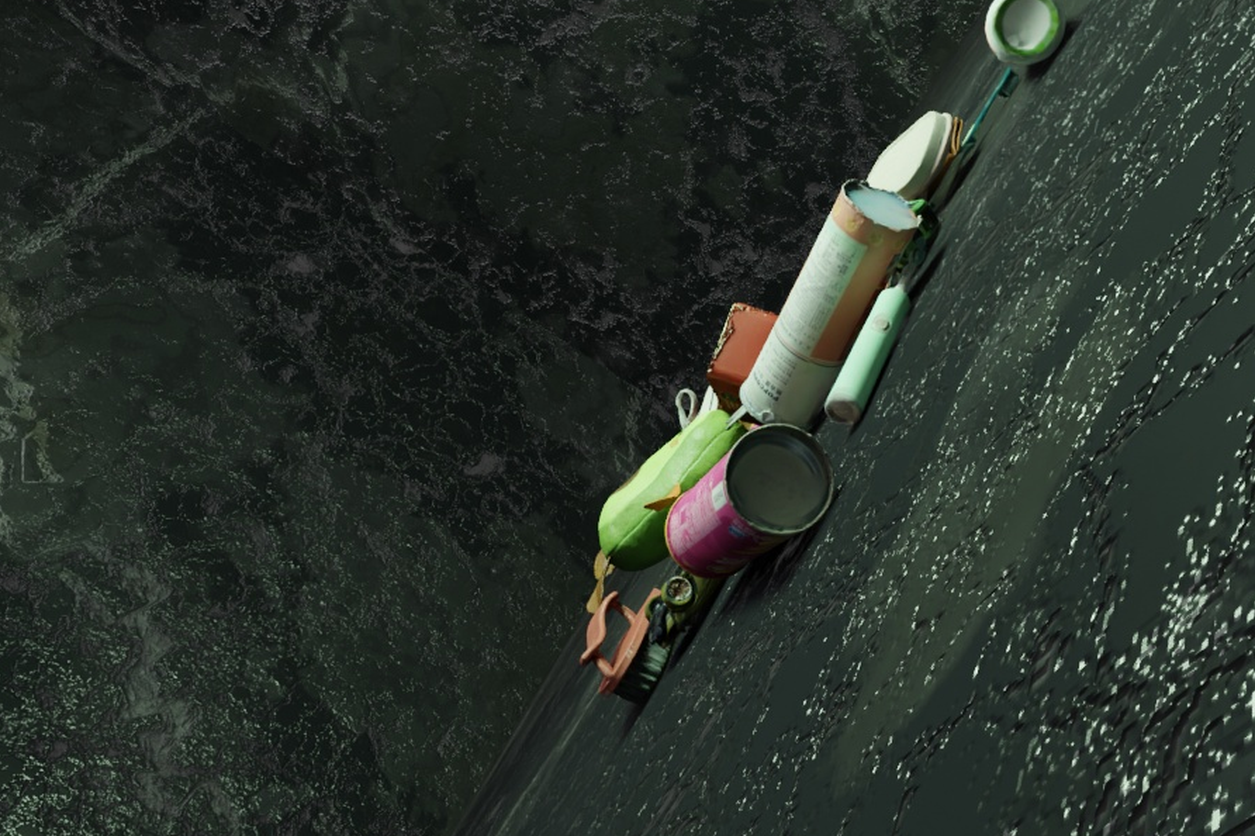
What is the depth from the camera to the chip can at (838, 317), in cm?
106.5
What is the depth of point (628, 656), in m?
1.063
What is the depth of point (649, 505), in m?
1.285
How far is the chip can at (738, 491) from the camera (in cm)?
87.2
